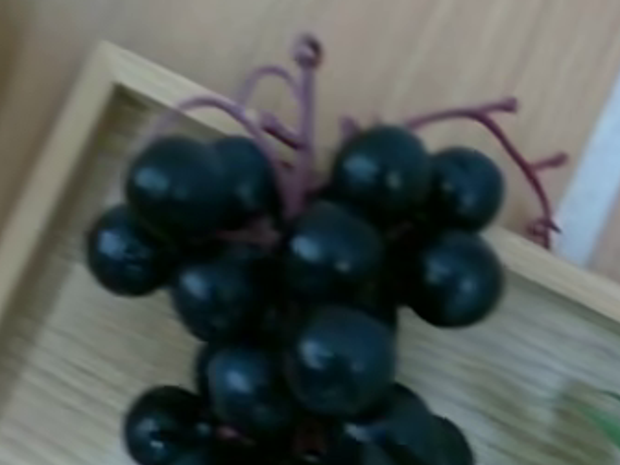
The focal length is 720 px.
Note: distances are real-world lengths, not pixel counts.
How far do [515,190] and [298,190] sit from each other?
7.3 centimetres

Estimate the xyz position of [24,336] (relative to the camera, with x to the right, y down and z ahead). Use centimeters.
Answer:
(-7.4, 2.7, 17.9)

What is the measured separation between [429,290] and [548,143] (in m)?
0.076

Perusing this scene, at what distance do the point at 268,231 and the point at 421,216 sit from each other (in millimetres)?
32

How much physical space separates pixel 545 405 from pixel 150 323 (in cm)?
10.3

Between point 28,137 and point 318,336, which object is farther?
point 28,137

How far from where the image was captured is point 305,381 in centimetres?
12.4

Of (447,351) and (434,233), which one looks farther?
(447,351)

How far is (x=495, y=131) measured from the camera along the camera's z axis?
18.1 cm

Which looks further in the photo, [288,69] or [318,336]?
[288,69]

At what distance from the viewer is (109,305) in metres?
0.181

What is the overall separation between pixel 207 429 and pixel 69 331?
0.050 metres

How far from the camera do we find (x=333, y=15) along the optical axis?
0.655ft

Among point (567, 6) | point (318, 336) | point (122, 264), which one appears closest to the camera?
point (318, 336)

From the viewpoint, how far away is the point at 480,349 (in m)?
0.185

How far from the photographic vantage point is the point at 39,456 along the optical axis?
177mm

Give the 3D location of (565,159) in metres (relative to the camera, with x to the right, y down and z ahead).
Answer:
(0.068, -0.019, 0.199)

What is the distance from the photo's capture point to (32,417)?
178mm

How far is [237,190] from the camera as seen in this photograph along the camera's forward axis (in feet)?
0.455

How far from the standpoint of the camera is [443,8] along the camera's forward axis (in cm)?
20.1

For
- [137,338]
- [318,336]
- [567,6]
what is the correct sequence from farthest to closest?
[567,6] > [137,338] > [318,336]

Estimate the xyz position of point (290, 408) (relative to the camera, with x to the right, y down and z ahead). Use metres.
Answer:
(-0.004, 0.034, 0.137)
